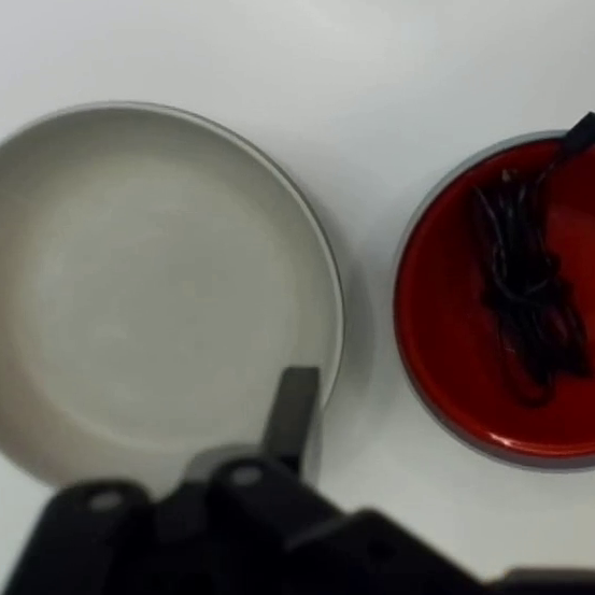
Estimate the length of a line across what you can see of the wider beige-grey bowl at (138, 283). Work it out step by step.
True span ≈ 20.2 cm
Edges: (35, 121), (212, 446)
Span in pixels = √((212 - 35)² + (446 - 121)²) = 370 px
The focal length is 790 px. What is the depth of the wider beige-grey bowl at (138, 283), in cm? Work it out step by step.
Depth = focal length · true span / span in pixels = 790 · 20.2 / 370 = 43.1 cm
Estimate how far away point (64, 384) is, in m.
0.462
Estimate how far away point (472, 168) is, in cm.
37.8
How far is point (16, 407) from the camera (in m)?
0.447
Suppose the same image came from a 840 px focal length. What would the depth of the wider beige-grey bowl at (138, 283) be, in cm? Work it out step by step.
Depth = focal length · true span / span in pixels = 840 · 20.2 / 370 = 45.9 cm
